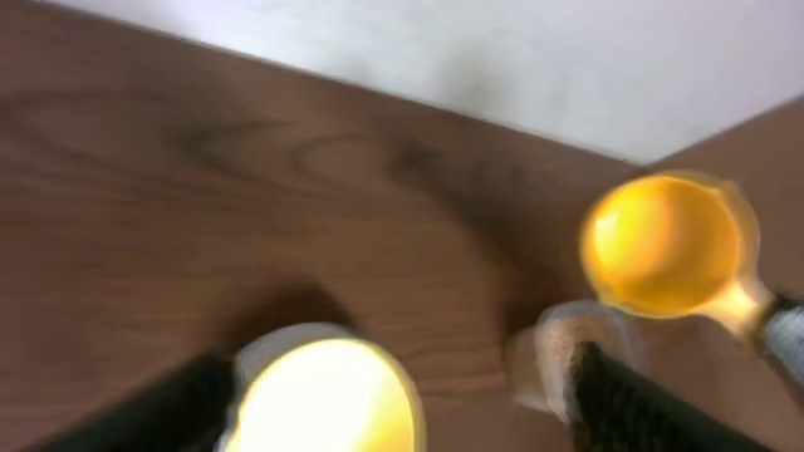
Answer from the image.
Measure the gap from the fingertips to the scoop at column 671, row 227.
It's 6.6 inches.
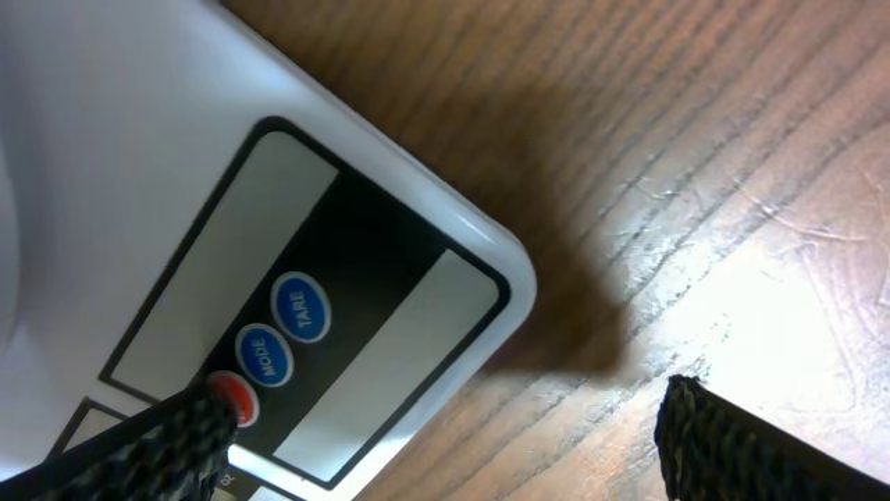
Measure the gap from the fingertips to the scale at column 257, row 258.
It's 1.9 inches.
